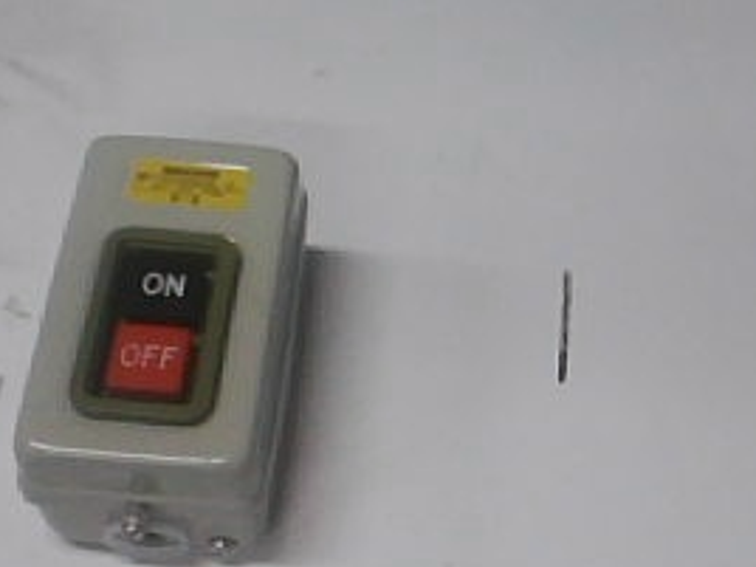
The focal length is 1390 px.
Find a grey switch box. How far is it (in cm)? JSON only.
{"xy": [150, 418], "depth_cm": 31.3}
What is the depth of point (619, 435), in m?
0.375
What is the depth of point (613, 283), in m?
0.402
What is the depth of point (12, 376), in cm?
37.8
